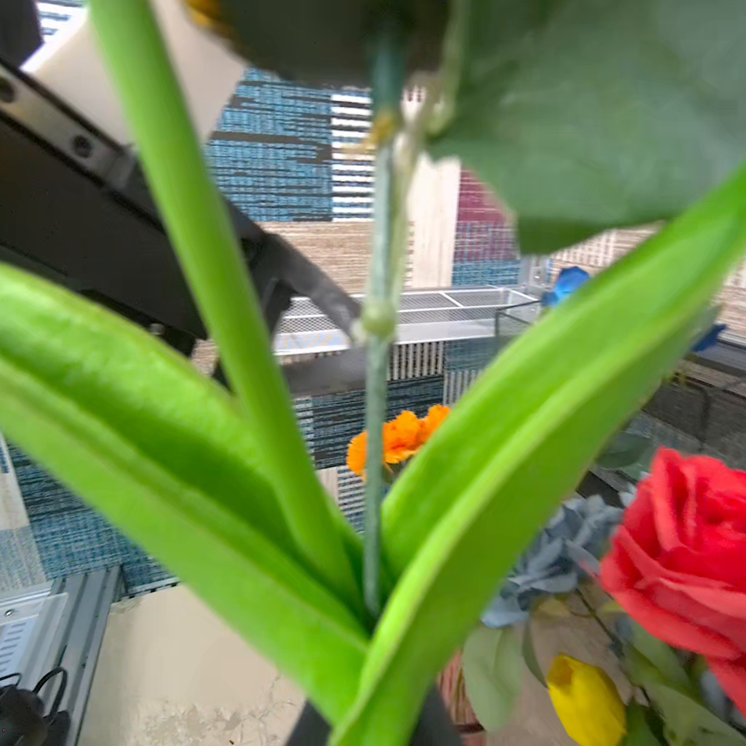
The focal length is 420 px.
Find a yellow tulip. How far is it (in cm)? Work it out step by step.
Position in the image: (585, 702)
Opposite edges: (558, 715), (615, 687)
Size in the image = √((615 − 558)² + (715 − 687)²) = 64 px
Actual size ≈ 3.3 cm
Distance from the camera = focal length × actual size / size in the image = 420 × 3.3 / 64 = 21.7 cm
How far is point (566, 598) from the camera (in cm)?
22.5
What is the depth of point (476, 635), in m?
0.243
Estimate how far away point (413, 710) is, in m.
0.060
